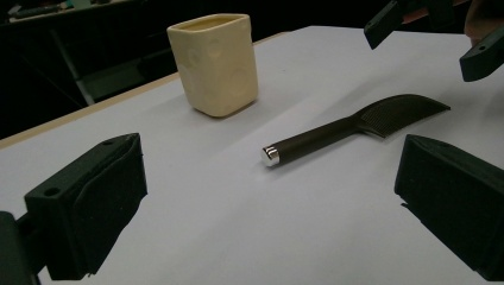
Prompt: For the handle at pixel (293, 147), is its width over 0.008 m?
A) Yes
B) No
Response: A) Yes

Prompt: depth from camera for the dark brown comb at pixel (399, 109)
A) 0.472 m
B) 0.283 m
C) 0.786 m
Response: B) 0.283 m

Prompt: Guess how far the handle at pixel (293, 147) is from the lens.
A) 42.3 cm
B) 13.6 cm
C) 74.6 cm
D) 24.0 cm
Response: D) 24.0 cm

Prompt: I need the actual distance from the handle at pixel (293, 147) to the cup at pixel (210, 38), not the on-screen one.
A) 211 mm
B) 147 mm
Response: B) 147 mm

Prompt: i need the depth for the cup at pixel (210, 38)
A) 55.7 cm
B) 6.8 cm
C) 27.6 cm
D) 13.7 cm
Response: C) 27.6 cm

